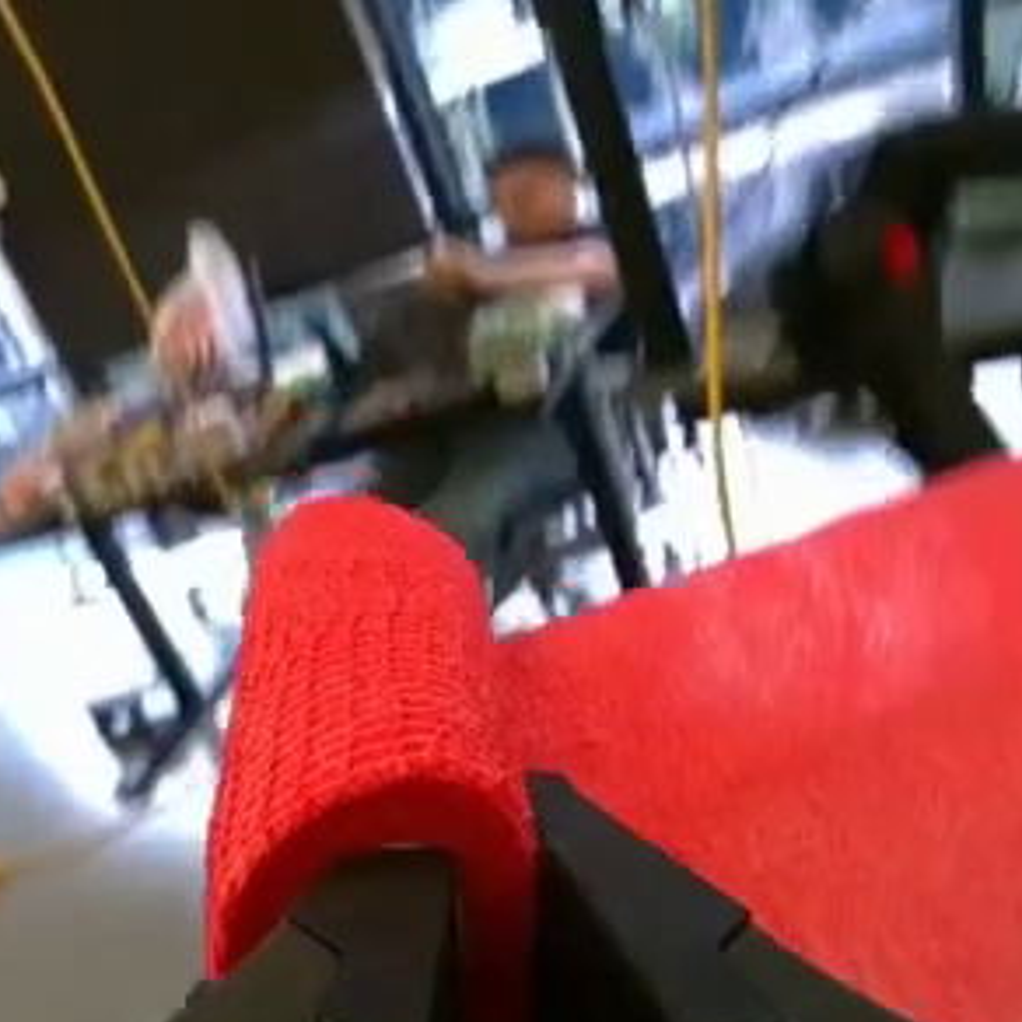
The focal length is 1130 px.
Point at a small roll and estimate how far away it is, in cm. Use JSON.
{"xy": [365, 768], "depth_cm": 8.7}
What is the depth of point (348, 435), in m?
2.27
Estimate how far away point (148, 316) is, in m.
3.77
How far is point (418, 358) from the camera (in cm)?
240.0
